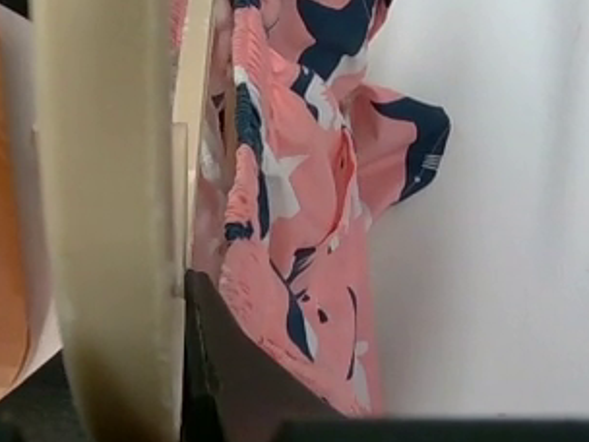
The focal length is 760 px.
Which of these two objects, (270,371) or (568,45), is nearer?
(270,371)

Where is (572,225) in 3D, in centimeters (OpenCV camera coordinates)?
(17.6, 0.2, 52.1)

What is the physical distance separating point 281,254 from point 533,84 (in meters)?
0.383

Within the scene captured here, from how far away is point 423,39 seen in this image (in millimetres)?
556

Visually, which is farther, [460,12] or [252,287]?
[460,12]

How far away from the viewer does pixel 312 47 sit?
27.9 cm

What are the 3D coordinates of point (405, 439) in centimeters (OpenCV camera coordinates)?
(0.5, 1.0, 3.6)

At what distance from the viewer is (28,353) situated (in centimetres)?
50.3

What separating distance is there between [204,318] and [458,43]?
1.575 ft

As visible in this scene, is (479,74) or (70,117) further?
(479,74)

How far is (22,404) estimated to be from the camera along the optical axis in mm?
79

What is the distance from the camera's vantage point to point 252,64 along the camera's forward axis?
0.196 m

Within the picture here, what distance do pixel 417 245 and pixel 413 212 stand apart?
23mm

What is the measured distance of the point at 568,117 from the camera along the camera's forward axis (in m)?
0.537

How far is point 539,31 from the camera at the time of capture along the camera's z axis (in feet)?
1.811

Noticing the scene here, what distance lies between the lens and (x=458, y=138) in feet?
1.766

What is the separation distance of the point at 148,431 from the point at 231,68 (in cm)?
13.3
